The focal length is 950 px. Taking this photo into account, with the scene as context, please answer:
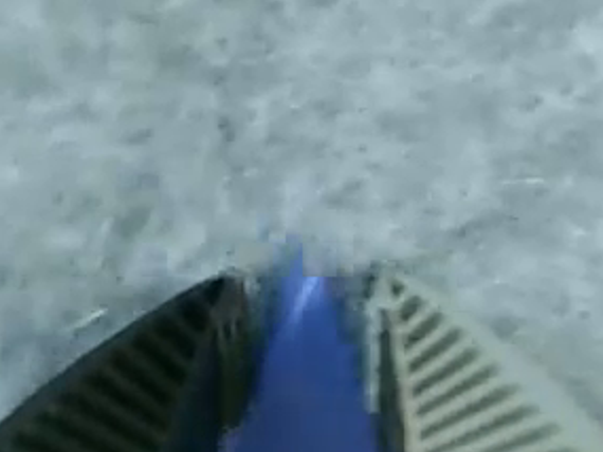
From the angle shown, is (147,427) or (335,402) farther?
(335,402)

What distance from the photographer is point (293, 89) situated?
0.120 metres

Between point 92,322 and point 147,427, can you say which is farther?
point 92,322

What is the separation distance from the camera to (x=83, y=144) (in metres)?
0.124

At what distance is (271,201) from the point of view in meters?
0.126

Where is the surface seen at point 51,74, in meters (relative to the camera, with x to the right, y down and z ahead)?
(-0.032, -0.019, 0.121)

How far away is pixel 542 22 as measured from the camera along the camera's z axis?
11.4 centimetres

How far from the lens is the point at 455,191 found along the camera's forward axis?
0.124 m

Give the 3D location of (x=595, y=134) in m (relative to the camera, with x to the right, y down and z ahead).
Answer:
(0.037, -0.012, 0.119)

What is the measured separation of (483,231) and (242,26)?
0.041 metres

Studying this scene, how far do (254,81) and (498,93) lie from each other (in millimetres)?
31

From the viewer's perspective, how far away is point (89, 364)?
10.7cm

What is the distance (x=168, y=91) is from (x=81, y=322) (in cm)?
3.6

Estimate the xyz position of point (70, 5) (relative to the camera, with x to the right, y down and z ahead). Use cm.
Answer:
(-2.9, -2.8, 11.7)

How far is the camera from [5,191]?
12.7cm

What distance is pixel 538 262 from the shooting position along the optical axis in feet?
0.416

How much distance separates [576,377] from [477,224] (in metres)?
0.027

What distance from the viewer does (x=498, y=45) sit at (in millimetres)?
116
